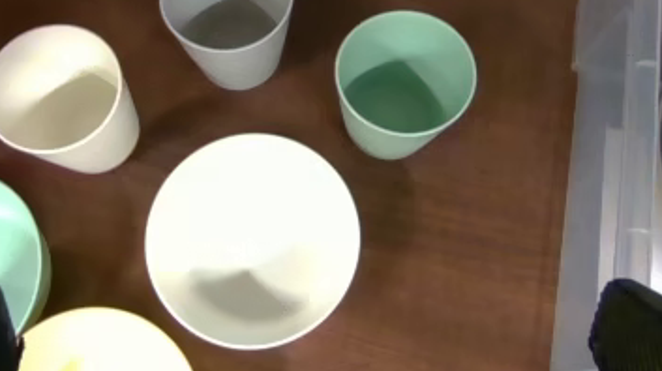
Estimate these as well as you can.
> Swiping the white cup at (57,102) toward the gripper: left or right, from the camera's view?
right
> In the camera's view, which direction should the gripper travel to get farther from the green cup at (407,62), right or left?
left
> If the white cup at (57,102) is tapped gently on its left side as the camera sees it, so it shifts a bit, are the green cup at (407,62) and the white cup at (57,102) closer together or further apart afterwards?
closer together
